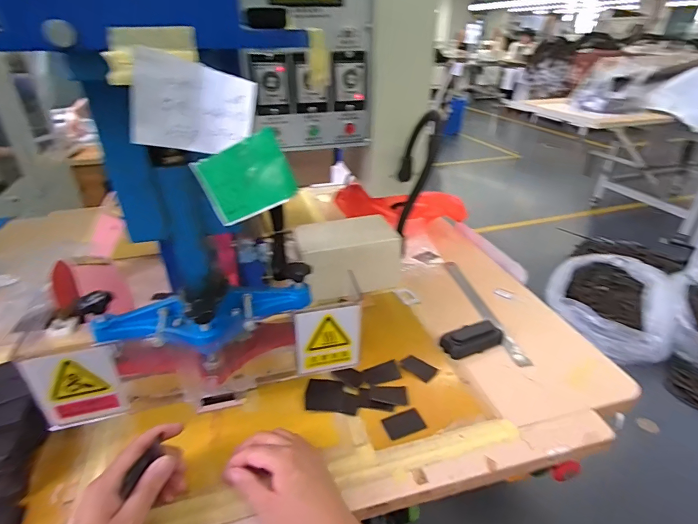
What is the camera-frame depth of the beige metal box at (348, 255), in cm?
65.0
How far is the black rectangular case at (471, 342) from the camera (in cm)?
66.5
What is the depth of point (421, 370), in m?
0.616
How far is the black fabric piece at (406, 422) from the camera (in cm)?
53.1
